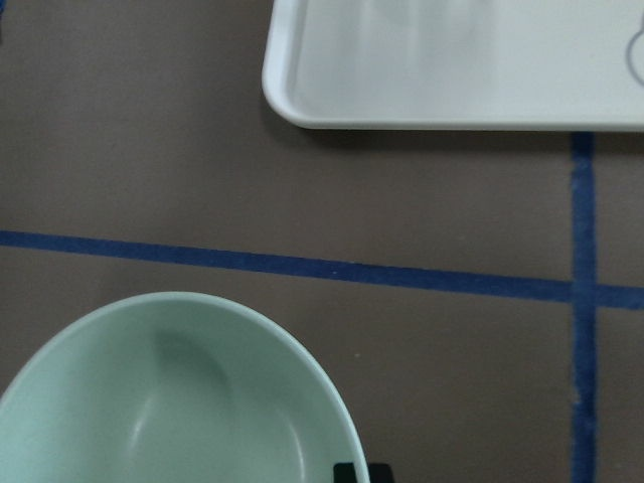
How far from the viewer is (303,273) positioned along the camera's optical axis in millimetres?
225

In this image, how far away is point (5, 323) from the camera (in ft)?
0.847

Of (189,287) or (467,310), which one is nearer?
(467,310)

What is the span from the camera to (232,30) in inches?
10.49

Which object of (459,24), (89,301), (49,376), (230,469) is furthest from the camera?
(89,301)

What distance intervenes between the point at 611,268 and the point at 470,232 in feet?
0.190

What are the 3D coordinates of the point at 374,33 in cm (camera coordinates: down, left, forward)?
(-10.7, -2.7, 24.1)

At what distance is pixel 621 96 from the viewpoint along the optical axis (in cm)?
20.6

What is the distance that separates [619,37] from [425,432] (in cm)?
19.7

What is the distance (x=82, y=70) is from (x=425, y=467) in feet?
0.961

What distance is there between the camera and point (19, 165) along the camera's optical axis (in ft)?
0.928

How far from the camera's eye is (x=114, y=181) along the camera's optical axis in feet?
0.866

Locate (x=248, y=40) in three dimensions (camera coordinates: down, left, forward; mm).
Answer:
(-112, 42, 262)

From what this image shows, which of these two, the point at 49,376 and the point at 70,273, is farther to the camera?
the point at 70,273

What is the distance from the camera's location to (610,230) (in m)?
0.196

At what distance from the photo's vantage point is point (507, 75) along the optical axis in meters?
0.220

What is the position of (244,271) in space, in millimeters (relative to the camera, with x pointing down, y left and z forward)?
(16, 40, 233)

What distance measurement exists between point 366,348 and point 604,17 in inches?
7.38

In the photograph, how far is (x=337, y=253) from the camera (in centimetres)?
22.3

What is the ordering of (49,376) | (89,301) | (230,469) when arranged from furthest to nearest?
(89,301), (230,469), (49,376)

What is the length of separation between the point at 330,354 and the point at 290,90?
5.45 inches

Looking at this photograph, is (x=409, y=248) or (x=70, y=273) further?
(x=70, y=273)

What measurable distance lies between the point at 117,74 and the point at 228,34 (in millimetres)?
74
